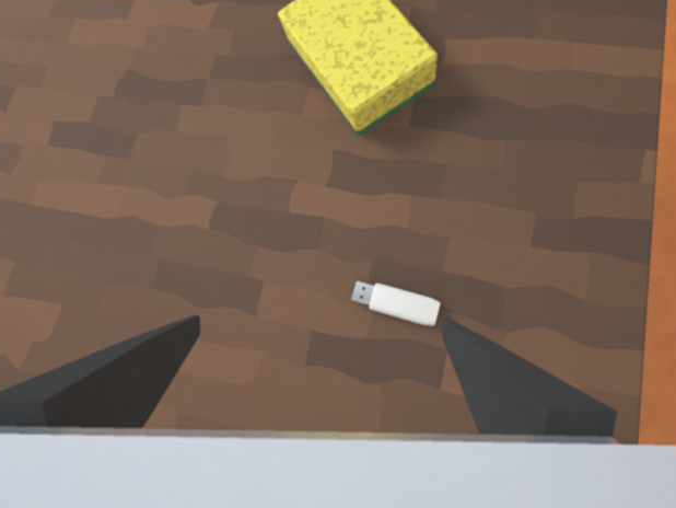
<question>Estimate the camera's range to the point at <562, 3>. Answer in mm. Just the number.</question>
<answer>258</answer>
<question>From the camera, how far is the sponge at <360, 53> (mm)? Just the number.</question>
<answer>243</answer>
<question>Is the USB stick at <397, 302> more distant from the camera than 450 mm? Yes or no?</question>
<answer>No</answer>
